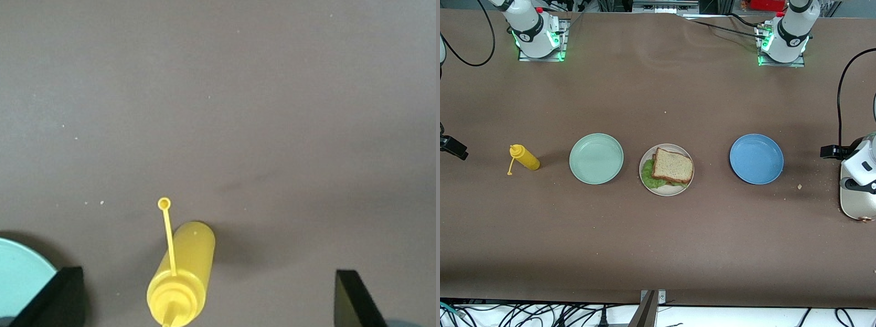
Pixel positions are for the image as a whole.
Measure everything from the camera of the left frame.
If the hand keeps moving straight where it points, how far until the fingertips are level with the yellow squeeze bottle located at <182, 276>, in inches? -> ~6.7 in
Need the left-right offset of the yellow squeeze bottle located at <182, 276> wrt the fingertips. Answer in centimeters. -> left by 3.6 cm
